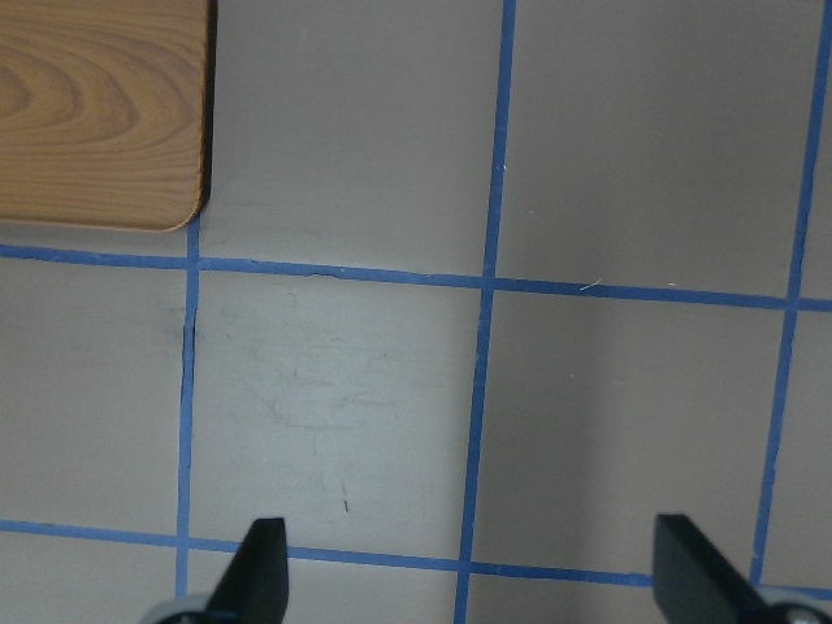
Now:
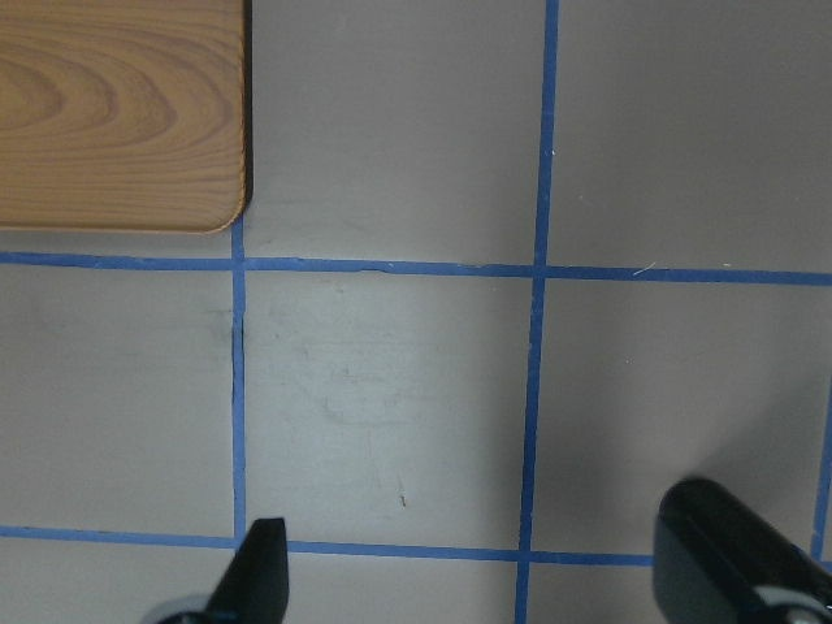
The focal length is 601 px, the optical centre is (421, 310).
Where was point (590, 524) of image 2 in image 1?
[531, 537]
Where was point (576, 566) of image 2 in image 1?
[516, 579]
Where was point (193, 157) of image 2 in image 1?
[153, 157]
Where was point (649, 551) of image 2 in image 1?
[587, 566]
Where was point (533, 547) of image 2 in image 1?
[474, 558]
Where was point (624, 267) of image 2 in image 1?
[571, 282]
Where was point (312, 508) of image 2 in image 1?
[255, 510]
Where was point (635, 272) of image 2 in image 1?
[581, 287]
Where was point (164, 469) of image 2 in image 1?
[110, 464]
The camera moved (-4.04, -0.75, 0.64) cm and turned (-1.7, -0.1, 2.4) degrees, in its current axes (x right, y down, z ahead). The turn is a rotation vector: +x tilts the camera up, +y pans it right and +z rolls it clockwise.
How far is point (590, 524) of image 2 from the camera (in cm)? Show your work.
Match in image 1: (531, 537)
Lens distortion: small
Corrected for the turn = (531, 537) rotated by (1.7, 0.1, -2.4) degrees = (540, 512)
Parallax in x = 540 - 590 = -50 px
Pixels from centre = 540 - 421 = 119 px
Depth = (focal length * move right - pixels from centre * move ahead) / parallax = (601 * (-4.04) - 119 * 0.64) / (-50) = (-2428.04 - 76.16) / (-50) = -2504.2 / (-50) = 50.1 cm
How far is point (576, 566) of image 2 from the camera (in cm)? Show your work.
Match in image 1: (516, 579)
Lens distortion: small
Corrected for the turn = (516, 579) rotated by (1.7, 0.1, -2.4) degrees = (527, 554)
Parallax in x = 527 - 576 = -49 px
Pixels from centre = 527 - 421 = 106 px
Depth = (focal length * move right - pixels from centre * move ahead) / parallax = (601 * (-4.04) - 106 * 0.64) / (-49) = (-2428.04 - 67.84) / (-49) = -2495.88 / (-49) = 50.9 cm
